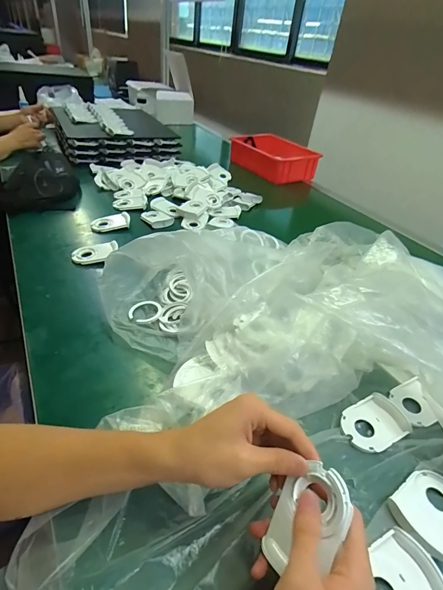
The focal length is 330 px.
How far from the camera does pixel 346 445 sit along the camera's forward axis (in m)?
0.377

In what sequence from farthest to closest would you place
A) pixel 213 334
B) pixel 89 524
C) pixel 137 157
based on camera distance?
pixel 137 157 > pixel 213 334 > pixel 89 524

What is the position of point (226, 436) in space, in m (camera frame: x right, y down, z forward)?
(0.004, 0.115, 0.267)

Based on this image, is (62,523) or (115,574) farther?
(62,523)

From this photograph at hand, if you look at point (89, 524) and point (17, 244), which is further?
point (17, 244)

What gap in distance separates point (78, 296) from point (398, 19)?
174.9 centimetres

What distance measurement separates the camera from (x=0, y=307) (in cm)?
159.3

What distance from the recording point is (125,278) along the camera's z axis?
1.747 ft

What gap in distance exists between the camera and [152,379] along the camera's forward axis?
424 millimetres

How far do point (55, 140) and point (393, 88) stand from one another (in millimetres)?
1581

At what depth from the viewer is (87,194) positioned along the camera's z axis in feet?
2.982

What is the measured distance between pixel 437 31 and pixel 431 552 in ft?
6.546

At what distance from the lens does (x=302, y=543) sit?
226mm

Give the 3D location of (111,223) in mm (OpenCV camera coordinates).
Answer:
(-249, -163, 744)

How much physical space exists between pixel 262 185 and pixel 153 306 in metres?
0.802

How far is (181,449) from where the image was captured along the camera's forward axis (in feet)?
0.881

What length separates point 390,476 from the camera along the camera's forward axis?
0.356m

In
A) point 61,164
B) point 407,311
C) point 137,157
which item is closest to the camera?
point 407,311

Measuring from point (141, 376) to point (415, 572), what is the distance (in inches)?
13.23

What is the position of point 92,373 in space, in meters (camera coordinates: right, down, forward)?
(-0.165, 0.101, 0.419)

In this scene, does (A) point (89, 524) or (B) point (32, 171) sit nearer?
(A) point (89, 524)

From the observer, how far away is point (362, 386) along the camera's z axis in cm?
44.6

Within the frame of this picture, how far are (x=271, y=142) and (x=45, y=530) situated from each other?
137.9 centimetres
